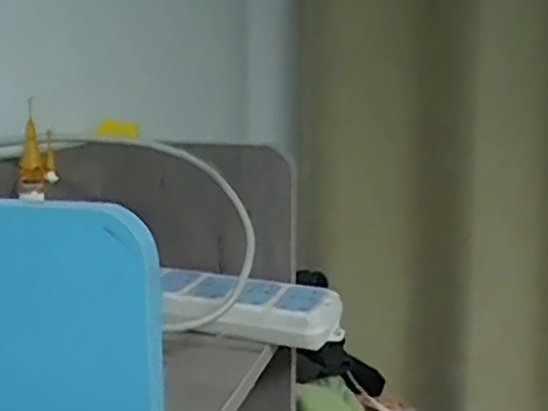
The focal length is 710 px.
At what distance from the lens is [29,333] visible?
0.404 m

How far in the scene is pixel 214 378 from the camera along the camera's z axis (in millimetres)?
545

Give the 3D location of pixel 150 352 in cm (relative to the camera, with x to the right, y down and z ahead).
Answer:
(-6.6, 7.8, 38.0)

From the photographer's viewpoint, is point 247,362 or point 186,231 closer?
point 247,362

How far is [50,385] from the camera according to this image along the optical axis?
40.9 centimetres

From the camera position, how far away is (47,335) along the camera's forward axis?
402 mm

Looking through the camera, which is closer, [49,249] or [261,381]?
[49,249]

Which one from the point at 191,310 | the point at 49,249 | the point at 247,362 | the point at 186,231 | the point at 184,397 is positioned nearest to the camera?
the point at 49,249

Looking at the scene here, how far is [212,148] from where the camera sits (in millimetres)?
686

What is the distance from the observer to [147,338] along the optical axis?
37.7 cm

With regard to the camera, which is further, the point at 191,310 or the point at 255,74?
the point at 255,74

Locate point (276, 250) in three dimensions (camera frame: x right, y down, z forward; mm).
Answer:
(2, 43, 673)

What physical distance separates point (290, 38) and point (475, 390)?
80.4 centimetres

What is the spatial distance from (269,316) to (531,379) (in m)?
1.071

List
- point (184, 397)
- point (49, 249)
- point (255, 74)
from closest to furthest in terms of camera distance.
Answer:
point (49, 249), point (184, 397), point (255, 74)

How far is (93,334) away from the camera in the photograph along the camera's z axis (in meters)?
0.391

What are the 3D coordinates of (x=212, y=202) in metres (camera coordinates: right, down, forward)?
(-0.059, -0.003, 0.685)

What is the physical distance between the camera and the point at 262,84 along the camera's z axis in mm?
1369

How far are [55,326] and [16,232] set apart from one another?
5.7 cm

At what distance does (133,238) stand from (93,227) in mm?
23

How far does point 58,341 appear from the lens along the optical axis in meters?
0.400

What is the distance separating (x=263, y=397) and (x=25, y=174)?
0.330 meters

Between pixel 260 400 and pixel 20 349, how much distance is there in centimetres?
32.3
